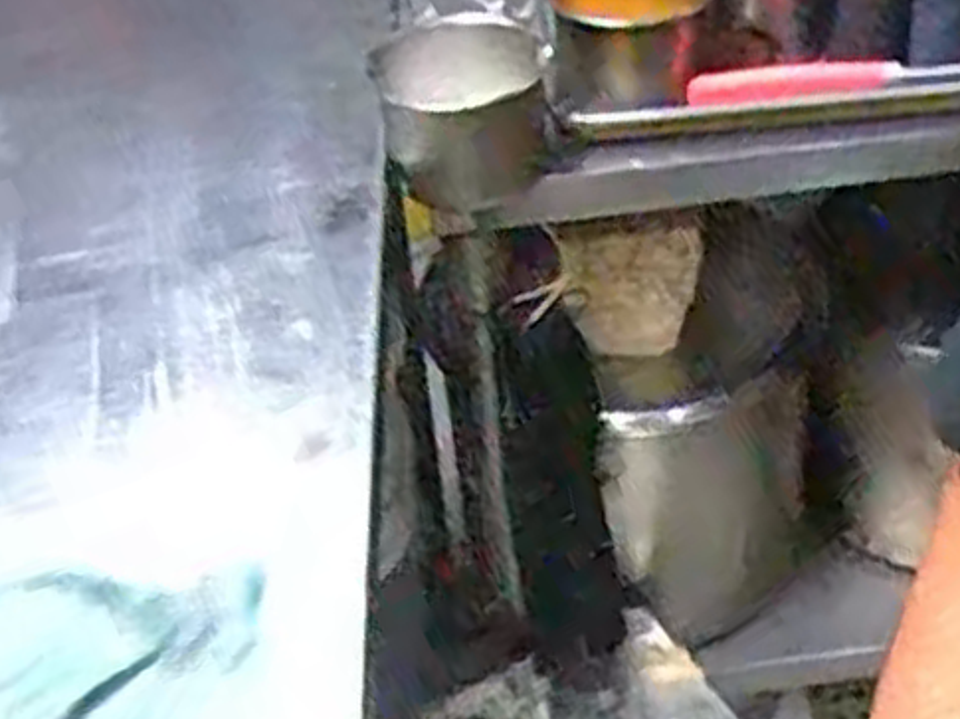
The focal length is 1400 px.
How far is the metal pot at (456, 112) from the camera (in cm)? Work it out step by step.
Edges: (457, 14), (456, 212)
True size ~ 13.5 cm
Size in pixels = sqrt((457 - 456)**2 + (212 - 14)**2) = 198 px
Depth = focal length * true size / size in pixels = 1400 * 13.5 / 198 = 95.5 cm
